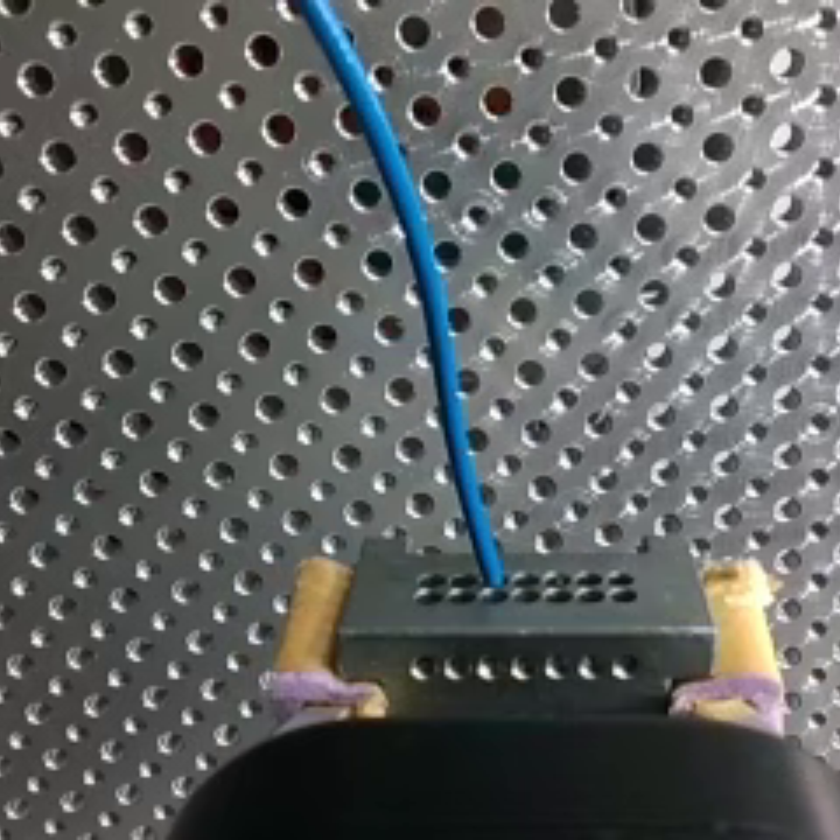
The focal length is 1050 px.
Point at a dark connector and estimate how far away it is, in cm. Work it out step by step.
Position in the image: (523, 614)
Endpoints: (337, 628), (712, 628)
Apparent size = 712 - 337 = 375 px
Real size ~ 3.5 cm
Distance from the camera = focal length * real size / apparent size = 1050 * 3.5 / 375 = 9.8 cm
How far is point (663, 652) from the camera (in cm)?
9.8
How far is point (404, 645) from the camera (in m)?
0.098
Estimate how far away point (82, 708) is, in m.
0.358
